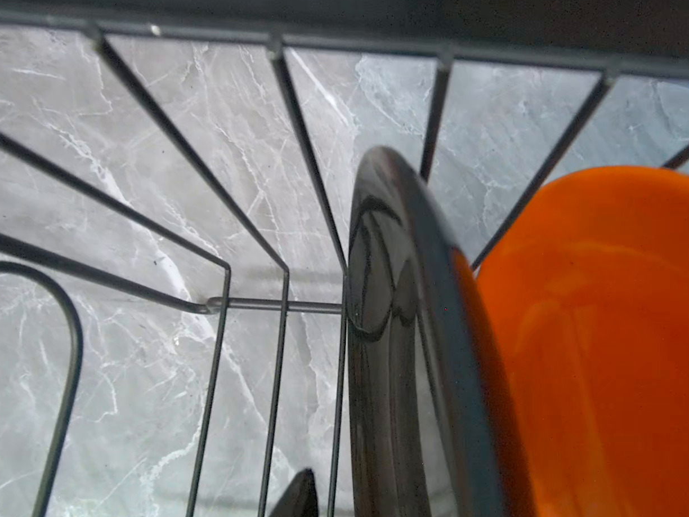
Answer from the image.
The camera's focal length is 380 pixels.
Please verify whether the lens is less than 0.1 meters from pixel (126,140). No
Please verify whether the lens is less than 0.1 meters from pixel (339,497). No
Please verify whether the lens is less than 0.3 meters from pixel (339,102). Yes
Please verify whether the lens is less than 0.32 meters from pixel (249,458). Yes
Please verify whether the lens is less than 0.09 meters from pixel (129,280). No
Please verify whether the lens is less than 0.07 meters from pixel (299,465). No
Tell me the distance between the camera and pixel (245,323). ~0.195 meters
